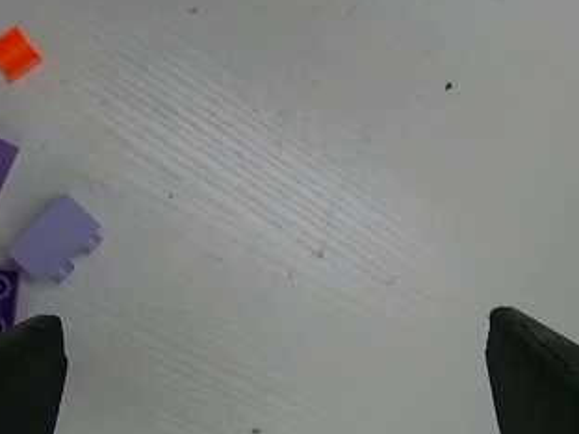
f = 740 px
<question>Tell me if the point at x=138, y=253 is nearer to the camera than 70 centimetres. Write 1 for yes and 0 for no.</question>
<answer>1</answer>
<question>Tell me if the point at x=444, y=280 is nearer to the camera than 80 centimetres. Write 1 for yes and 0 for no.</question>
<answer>1</answer>
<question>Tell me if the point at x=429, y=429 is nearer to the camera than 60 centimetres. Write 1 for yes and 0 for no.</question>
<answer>1</answer>
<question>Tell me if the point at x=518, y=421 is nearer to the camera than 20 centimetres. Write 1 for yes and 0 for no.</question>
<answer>1</answer>
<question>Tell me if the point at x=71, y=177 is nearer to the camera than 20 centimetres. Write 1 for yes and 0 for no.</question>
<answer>0</answer>
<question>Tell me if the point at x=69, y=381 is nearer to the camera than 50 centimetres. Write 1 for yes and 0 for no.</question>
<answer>1</answer>
